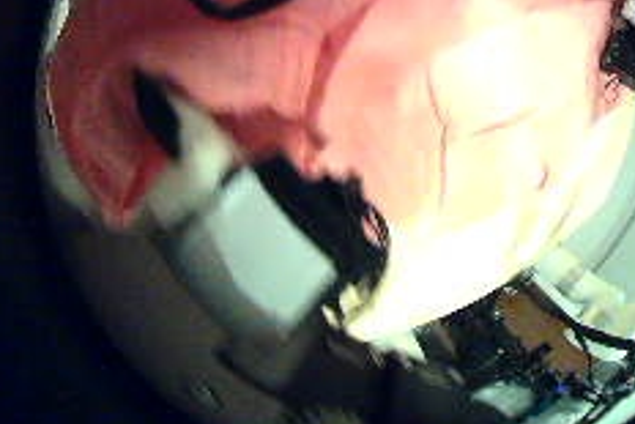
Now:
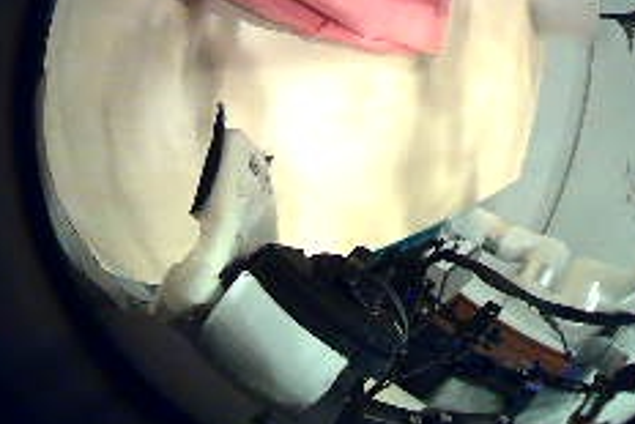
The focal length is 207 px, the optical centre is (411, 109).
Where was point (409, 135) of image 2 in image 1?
[497, 247]
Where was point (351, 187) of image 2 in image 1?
[441, 292]
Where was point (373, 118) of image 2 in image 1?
[462, 256]
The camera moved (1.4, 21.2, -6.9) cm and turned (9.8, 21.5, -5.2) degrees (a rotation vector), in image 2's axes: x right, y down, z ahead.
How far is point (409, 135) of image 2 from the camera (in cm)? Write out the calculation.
Same point in image 1: (497, 247)
Lens distortion: too large to triangulate
Depth by eye ≈ 31.0 cm
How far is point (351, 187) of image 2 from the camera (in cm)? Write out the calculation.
Same point in image 1: (441, 292)
Lens distortion: too large to triangulate
Depth by eye ≈ 26.0 cm
